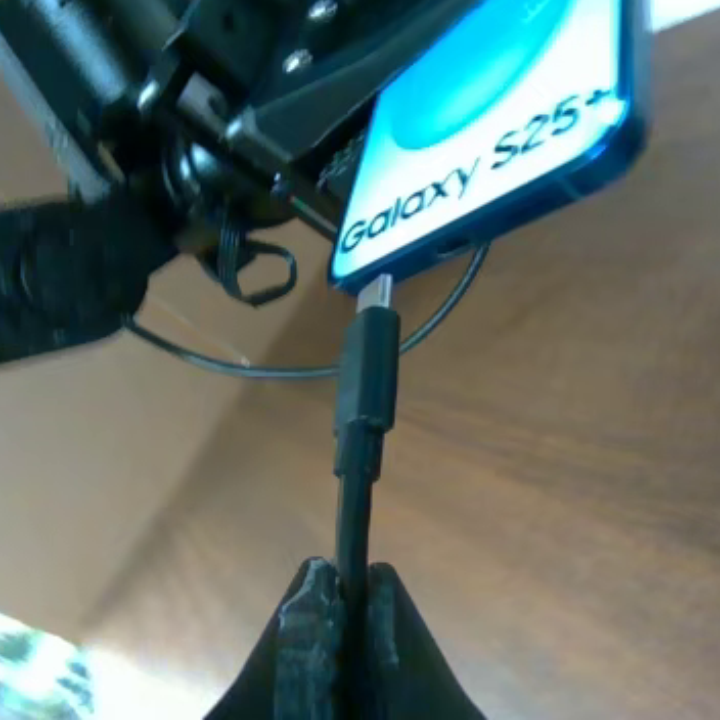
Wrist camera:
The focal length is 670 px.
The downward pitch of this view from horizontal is 25 deg.
